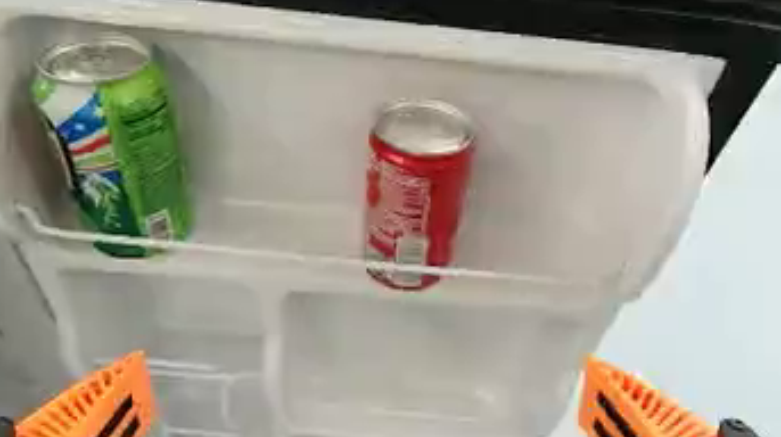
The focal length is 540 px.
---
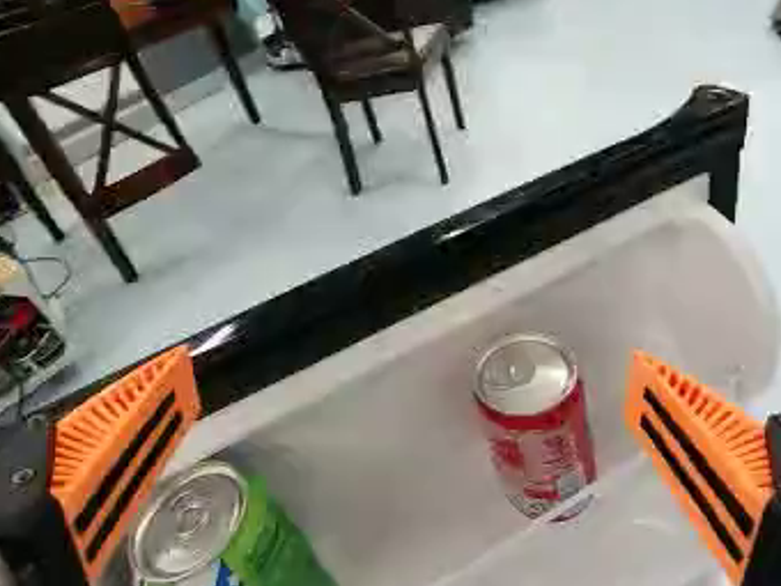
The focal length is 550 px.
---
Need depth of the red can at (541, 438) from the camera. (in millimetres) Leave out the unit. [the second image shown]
269
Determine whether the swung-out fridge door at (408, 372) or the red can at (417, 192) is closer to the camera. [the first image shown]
red can
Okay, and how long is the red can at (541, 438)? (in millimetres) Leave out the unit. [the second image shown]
96
